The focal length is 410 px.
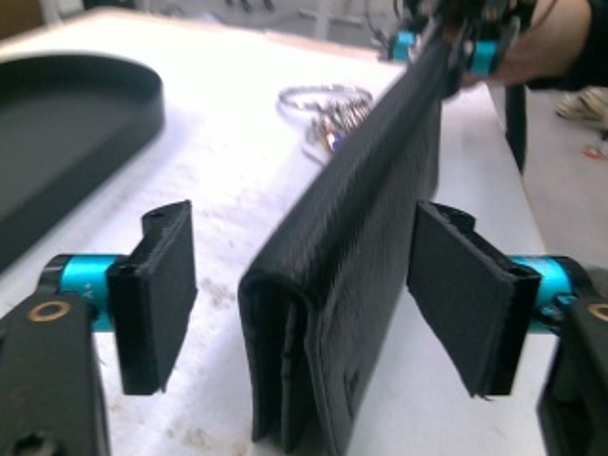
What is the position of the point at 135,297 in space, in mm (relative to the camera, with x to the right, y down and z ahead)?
(-31, 13, 72)

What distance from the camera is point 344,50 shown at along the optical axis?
60.1 cm

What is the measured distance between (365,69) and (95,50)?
12.14 inches

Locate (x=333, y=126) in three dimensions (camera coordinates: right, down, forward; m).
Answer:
(0.023, -0.082, 0.336)

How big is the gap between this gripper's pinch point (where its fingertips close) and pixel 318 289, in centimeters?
2.7

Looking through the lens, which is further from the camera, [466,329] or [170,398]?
[170,398]

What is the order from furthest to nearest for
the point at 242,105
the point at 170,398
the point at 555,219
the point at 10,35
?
1. the point at 10,35
2. the point at 555,219
3. the point at 242,105
4. the point at 170,398

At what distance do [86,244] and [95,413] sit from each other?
0.631ft

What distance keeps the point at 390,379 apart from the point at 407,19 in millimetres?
202

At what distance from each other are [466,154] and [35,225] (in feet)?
1.046

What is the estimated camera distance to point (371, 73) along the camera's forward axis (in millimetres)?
483

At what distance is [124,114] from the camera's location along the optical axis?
33.3 centimetres

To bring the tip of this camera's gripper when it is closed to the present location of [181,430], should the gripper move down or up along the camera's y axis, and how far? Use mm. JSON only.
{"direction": "down", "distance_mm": 69}

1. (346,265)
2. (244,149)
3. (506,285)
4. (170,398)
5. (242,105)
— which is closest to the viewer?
(506,285)

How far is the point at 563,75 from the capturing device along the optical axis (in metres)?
0.356

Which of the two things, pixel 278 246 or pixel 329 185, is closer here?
pixel 278 246

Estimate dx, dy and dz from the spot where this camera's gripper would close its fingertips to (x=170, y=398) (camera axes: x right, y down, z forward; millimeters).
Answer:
(-53, 61, 46)

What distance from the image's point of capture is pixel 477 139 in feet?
1.248

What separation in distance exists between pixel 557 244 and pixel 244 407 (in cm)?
143.8

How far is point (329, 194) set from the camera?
0.347ft

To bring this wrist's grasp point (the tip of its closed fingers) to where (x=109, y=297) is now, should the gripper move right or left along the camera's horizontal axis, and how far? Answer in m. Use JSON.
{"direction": "left", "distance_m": 0.035}

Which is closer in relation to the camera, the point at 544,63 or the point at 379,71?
the point at 544,63

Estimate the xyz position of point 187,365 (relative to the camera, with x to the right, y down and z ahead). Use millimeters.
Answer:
(-50, 59, 172)

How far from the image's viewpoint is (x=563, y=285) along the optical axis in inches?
3.15

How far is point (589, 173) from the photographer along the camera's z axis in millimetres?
1728

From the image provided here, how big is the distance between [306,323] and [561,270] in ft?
0.165

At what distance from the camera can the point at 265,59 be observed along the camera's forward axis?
1.563ft
